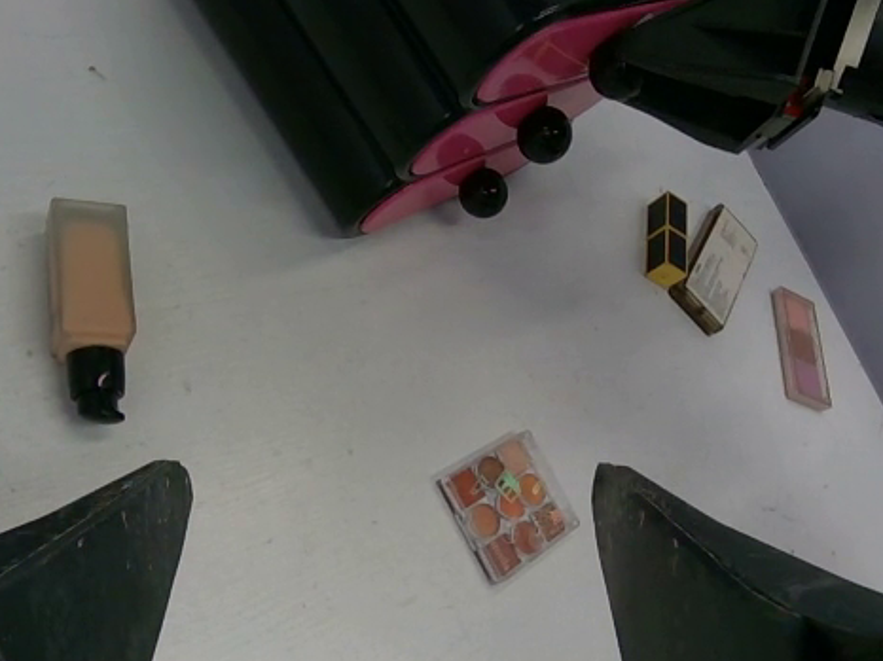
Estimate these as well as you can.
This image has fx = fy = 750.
> From the pink compact at (x=802, y=345), how far is the lipstick at (x=666, y=241)? [mm] Return JSON.
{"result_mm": 179}
> Which is farther away in this picture, the pink compact at (x=802, y=345) or the palette? Return JSON.
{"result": "pink compact"}
> Which is farther away in this picture, the lipstick or the foundation bottle? Return JSON.
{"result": "lipstick"}
> How far is the tan compact at (x=713, y=267) from where the picture was taken? [mm] Return JSON.
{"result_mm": 601}
> Give me the range from the camera to the box. [mm] Return JSON.
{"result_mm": 322}
